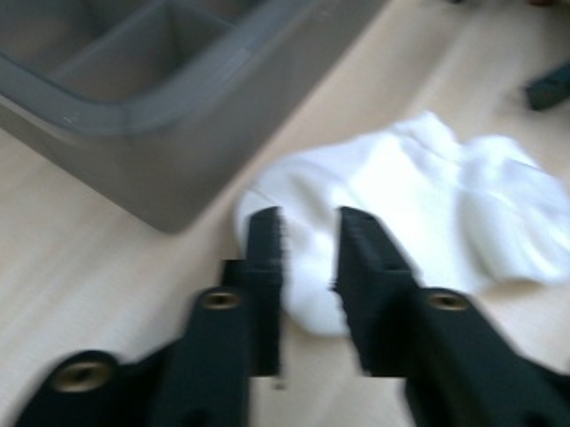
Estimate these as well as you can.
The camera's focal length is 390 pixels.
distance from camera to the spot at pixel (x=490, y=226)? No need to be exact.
around 157 mm

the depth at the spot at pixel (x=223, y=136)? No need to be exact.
around 137 mm

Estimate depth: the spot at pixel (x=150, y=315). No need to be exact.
around 145 mm

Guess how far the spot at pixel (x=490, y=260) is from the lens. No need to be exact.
around 156 mm

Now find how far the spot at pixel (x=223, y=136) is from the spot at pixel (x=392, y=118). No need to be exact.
around 102 mm

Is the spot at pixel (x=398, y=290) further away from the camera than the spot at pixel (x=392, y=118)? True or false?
false

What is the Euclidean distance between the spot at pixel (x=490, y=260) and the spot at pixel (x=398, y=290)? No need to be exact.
around 101 mm

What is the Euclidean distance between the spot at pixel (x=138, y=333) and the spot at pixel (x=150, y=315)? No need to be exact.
around 8 mm

